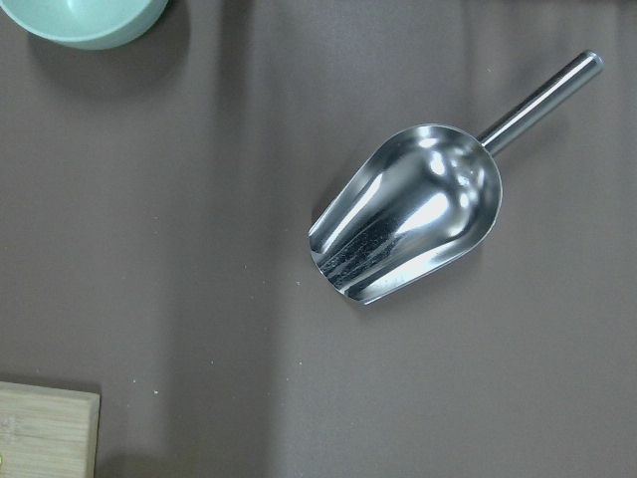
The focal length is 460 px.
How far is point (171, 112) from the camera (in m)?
0.374
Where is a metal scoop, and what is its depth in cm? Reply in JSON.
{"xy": [421, 203], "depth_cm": 33.9}
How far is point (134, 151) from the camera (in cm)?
37.4
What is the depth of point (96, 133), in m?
0.376
